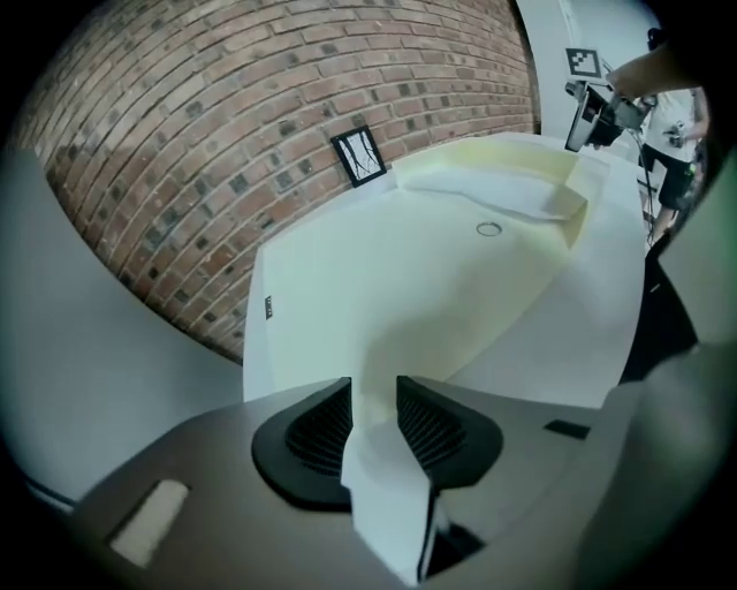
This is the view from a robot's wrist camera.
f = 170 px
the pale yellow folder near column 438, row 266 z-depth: 7 inches
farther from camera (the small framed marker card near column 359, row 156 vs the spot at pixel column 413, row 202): The small framed marker card near column 359, row 156
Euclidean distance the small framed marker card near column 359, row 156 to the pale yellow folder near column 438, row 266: 17 inches
